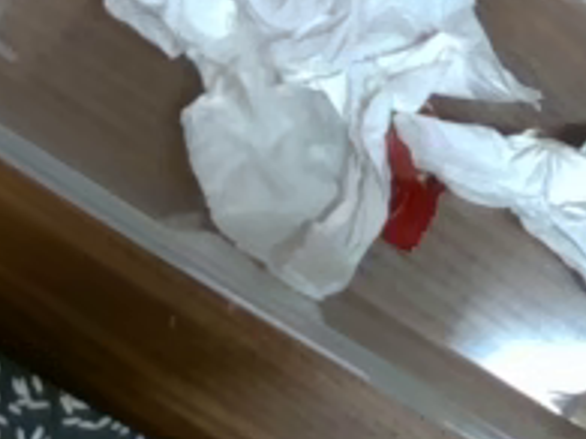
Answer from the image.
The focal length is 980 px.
Query: For the point at x=527, y=181 and the point at x=19, y=94, whose distance to the camera is larger?
Options: the point at x=527, y=181 | the point at x=19, y=94
Result: the point at x=19, y=94
Query: Let me check the distance from the point at x=271, y=88 to the point at x=19, y=94.
Options: 2 centimetres | 10 centimetres | 5 centimetres | 1 centimetre
Result: 10 centimetres
Query: Calculate the distance from the point at x=214, y=422 to the point at x=238, y=332.
Options: 3 centimetres | 1 centimetre | 2 centimetres
Result: 3 centimetres
